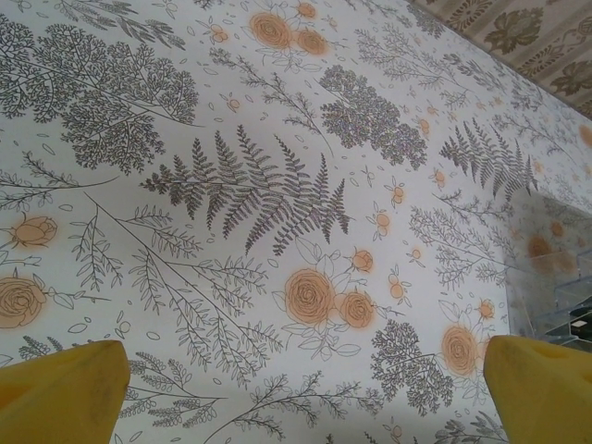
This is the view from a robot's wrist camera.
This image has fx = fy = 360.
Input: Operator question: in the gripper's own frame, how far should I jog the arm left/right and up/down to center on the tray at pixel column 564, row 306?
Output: Right 22.5 centimetres, down 12.6 centimetres.
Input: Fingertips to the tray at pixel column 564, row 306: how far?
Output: 31.1 centimetres.
